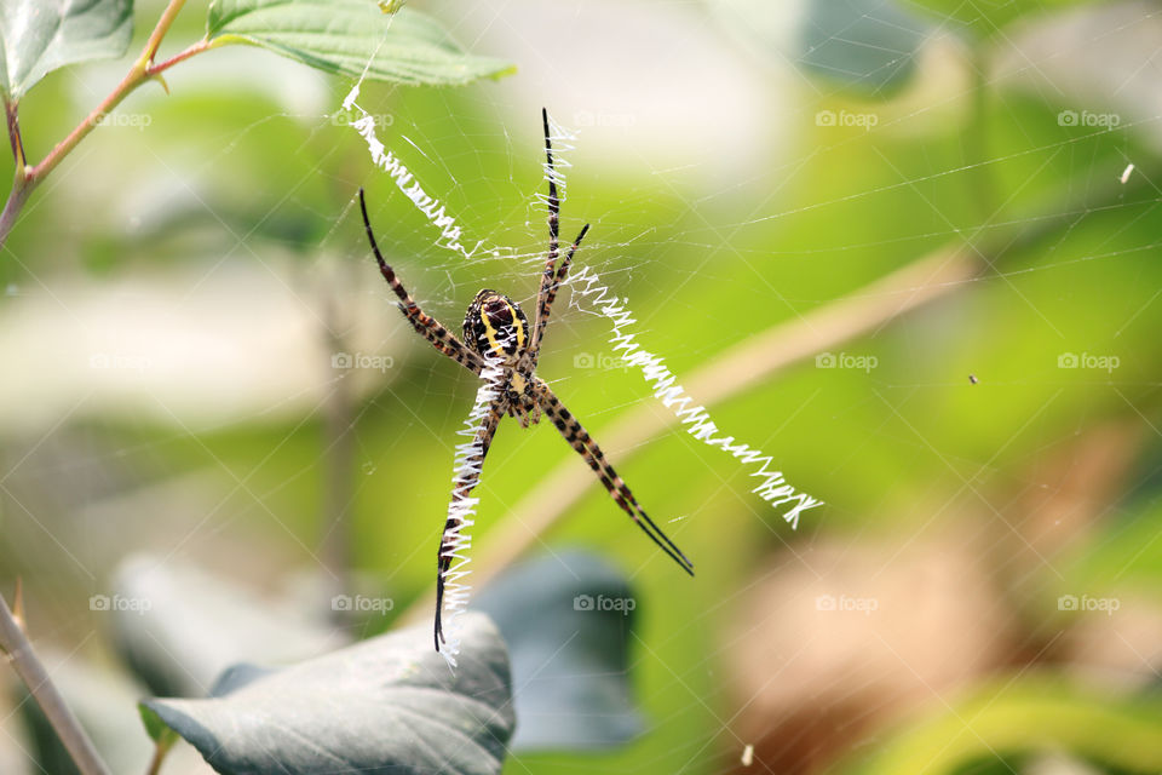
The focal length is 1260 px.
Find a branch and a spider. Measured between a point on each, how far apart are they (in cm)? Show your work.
Branch: at (715, 391), depth ~ 15.0 cm
Spider: at (519, 375), depth ~ 13.2 cm
Offset across the image ~ 2.2 cm
Depth offset = 15.0 - 13.2 = 1.8 cm
Straight-line distance = sqrt(offset across the image**2 + depth offset**2) = sqrt(2.2**2 + 1.8**2) = 2.8 cm
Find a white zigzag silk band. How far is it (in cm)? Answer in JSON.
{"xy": [466, 506], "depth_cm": 13.5}
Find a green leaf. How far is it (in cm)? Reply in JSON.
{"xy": [568, 650], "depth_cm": 14.1}
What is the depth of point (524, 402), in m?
0.14
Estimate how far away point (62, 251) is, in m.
0.18
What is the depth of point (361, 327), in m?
0.16
